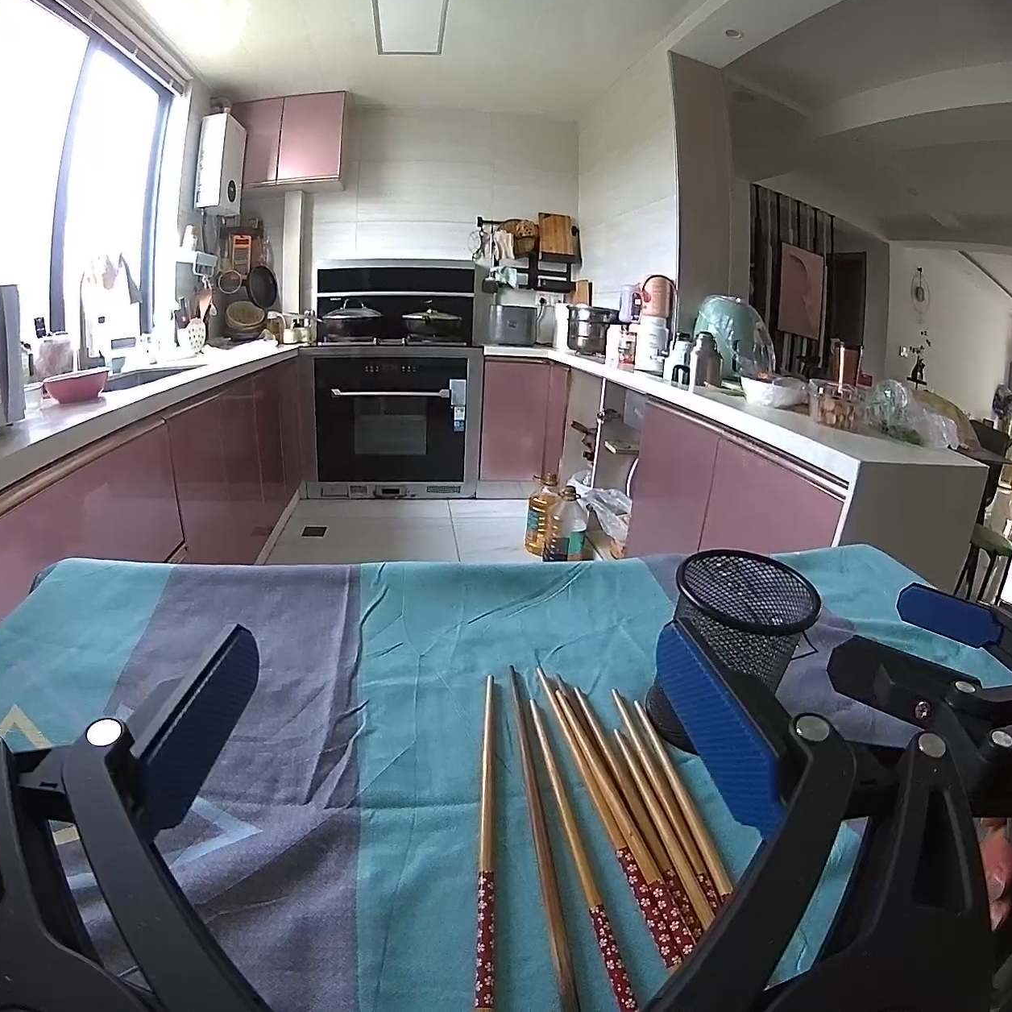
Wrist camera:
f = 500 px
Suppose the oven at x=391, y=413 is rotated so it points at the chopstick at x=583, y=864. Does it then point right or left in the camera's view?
Right

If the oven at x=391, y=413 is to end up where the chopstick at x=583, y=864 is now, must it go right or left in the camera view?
Right

